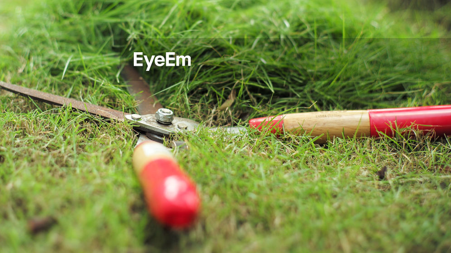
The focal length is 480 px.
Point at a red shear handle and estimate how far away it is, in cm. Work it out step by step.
Pixel: (165, 186)
Edges: (142, 142), (188, 226)
Apparent size = √((188 - 142)² + (226 - 142)²) = 96 px
Actual size ≈ 7.3 cm
Depth = focal length × actual size / apparent size = 480 × 7.3 / 96 = 36.5 cm
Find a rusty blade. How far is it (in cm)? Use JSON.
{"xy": [100, 110], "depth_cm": 50.9}
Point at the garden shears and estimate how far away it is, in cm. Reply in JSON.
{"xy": [148, 149], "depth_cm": 41.9}
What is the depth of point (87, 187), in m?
0.42
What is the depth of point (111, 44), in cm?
64.6
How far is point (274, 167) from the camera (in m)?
0.47
